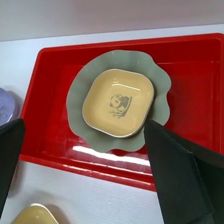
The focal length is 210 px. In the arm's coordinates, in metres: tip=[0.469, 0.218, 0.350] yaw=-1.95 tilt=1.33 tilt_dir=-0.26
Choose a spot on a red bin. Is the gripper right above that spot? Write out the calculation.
Red bin: at (198, 88)
Where the gripper would land: (159, 167)
Gap right in the picture ~ 0.099 m
Gap up in the picture ~ 0.150 m
Picture right, in the arm's axes = (cos(yaw), sin(yaw)) = (cos(-1.95), sin(-1.95)) = (-0.370, -0.929)
Picture up, in the arm's axes = (-sin(yaw), cos(yaw)) = (0.929, -0.370)
Move = gap right * picture right + gap up * picture up = 0.099 * (-0.370, -0.929) + 0.150 * (0.929, -0.370) = (0.103, -0.147) m
Target = tip + move = (0.469, 0.218) + (0.103, -0.147) = (0.572, 0.071) m
Distance to move = sqrt(0.103**2 + (-0.147)**2) = 0.179 m
Lined up (within 0.02 m)? 0.179 >= 0.02, so no
